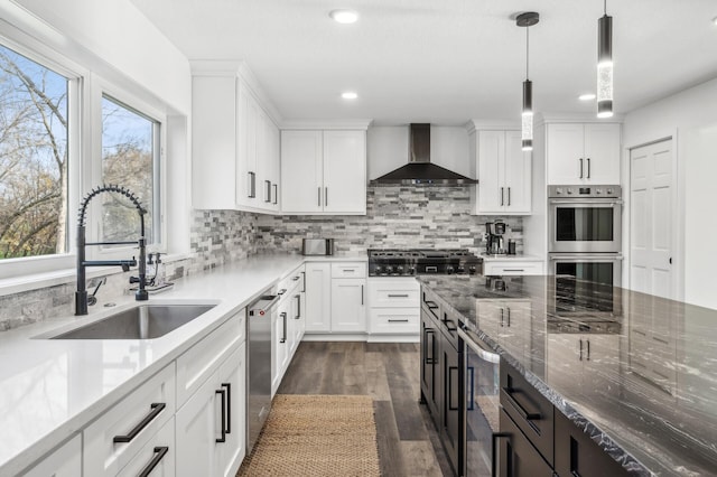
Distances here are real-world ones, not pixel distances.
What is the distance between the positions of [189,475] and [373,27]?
2471 millimetres

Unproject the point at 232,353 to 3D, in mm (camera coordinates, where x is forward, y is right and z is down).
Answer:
(2094, -584, 532)

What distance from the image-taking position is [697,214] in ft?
12.7

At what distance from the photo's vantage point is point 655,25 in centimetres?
268

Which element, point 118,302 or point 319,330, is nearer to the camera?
point 118,302

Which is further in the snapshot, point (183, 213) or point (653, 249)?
point (653, 249)

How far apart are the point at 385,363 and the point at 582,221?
2646 millimetres

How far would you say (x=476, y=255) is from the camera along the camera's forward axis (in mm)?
5086

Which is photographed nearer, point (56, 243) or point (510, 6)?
point (56, 243)

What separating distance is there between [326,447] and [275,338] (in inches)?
31.4

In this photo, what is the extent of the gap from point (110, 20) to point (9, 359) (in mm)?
1710

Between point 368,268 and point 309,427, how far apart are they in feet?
7.36

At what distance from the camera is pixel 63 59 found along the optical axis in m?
2.02

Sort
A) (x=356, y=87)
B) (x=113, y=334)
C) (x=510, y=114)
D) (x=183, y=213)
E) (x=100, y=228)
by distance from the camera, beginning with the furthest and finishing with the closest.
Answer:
(x=510, y=114), (x=356, y=87), (x=183, y=213), (x=100, y=228), (x=113, y=334)

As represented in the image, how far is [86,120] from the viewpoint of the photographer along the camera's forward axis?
2.20m

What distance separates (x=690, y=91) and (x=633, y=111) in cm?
78

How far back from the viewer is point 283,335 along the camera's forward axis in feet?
11.1

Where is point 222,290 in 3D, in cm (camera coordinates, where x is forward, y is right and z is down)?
(246, -74, 28)

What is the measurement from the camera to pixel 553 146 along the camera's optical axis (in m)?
4.89

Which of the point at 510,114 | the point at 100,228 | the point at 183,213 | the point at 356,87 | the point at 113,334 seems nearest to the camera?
the point at 113,334

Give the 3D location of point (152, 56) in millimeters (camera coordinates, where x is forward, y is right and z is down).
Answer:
(2680, -1219, -1080)

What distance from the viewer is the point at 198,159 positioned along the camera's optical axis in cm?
336

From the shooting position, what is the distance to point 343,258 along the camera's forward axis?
495 centimetres
